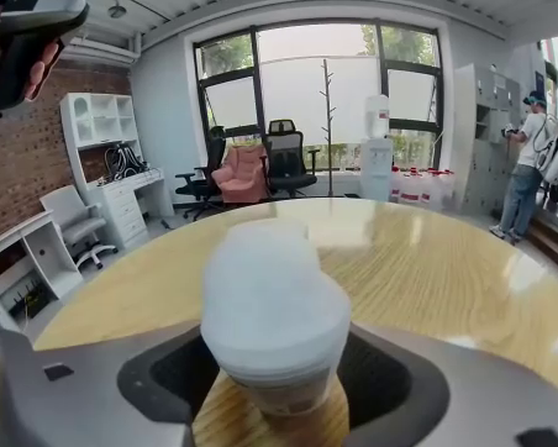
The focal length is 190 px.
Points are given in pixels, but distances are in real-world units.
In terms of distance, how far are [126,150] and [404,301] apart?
2.790 meters

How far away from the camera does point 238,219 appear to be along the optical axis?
0.320 metres

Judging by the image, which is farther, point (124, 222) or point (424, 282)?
point (124, 222)

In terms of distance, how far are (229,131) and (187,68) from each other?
1.130 metres

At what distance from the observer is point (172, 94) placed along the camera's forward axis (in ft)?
7.230

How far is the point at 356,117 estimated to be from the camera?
230.5cm

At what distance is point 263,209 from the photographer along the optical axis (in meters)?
0.347

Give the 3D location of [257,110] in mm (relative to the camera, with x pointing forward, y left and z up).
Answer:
(2408, 304, 1609)

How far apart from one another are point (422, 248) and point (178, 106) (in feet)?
10.441

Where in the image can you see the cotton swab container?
[275, 304]

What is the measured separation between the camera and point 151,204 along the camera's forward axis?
2610 mm

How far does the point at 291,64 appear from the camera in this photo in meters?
2.118

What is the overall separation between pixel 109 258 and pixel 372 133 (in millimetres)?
3229

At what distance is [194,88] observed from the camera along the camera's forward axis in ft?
7.441

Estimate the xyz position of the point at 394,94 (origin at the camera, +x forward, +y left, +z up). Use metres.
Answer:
(2.050, -1.604, 1.808)

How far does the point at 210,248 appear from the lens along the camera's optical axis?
0.788ft

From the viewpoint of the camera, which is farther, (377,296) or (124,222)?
(124,222)

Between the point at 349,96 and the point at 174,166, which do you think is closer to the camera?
the point at 349,96
